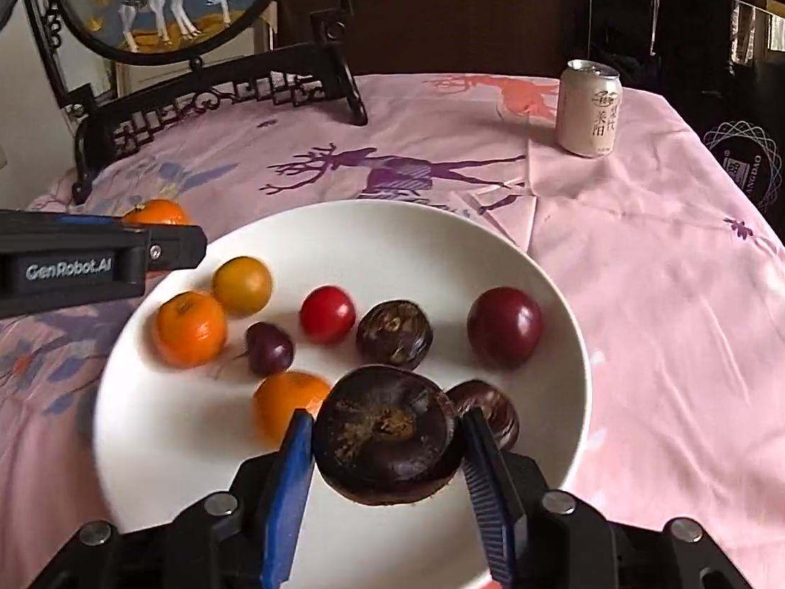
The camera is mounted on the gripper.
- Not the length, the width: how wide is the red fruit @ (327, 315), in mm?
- ~31 mm
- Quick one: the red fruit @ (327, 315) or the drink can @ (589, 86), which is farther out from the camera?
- The drink can
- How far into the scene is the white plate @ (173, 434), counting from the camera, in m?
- ~0.21 m
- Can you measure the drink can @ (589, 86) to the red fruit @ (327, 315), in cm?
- ~32 cm
